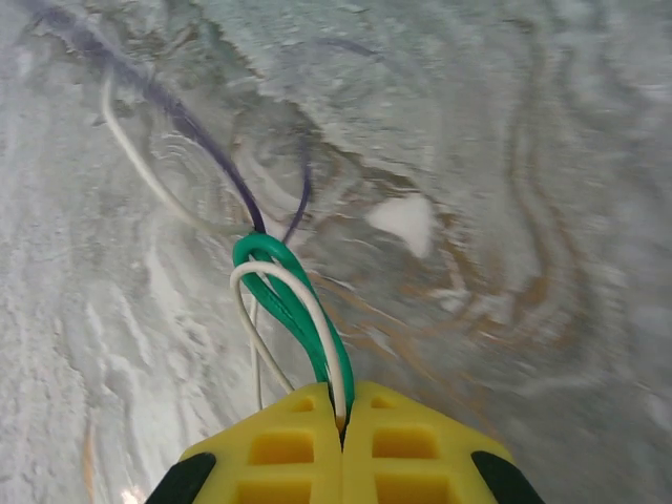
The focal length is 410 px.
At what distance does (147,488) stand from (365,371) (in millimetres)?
65

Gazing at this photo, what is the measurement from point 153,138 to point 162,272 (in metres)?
0.059

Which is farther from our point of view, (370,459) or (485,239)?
(485,239)

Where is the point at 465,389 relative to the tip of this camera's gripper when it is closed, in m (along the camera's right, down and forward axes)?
(0.031, -0.001, 0.009)

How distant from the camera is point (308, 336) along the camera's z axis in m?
0.095

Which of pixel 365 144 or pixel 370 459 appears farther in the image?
pixel 365 144

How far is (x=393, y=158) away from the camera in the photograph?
135 millimetres

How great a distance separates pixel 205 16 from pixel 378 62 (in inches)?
3.50

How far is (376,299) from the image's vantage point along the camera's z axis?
0.116 meters

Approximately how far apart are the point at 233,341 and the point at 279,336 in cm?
1.4

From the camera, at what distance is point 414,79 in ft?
0.484

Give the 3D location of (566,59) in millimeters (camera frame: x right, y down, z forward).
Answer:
(79, -66, 139)

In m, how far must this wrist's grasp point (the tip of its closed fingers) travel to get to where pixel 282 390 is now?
0.023

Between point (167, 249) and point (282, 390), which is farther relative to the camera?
point (167, 249)

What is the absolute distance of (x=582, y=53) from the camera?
0.139 meters

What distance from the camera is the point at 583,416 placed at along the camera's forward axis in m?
0.096

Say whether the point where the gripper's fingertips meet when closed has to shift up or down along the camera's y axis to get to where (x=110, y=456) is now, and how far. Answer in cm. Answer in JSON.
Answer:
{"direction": "down", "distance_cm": 2.0}

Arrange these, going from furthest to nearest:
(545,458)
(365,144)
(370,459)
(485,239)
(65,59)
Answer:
(65,59)
(365,144)
(485,239)
(545,458)
(370,459)

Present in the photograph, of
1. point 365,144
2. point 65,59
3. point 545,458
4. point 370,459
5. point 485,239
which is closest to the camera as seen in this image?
point 370,459

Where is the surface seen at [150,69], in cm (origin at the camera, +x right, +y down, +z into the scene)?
(-8.1, -7.9, 17.5)

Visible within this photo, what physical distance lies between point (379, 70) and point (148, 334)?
0.121m

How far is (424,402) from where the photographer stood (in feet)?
0.338

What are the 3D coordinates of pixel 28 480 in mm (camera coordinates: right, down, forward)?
(-85, 63, 112)

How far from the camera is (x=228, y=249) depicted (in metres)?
0.131

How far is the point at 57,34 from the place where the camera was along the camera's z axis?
19.9cm

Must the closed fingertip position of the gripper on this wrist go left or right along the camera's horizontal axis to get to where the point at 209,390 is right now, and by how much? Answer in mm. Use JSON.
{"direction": "left", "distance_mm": 37}

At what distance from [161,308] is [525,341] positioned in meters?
0.106
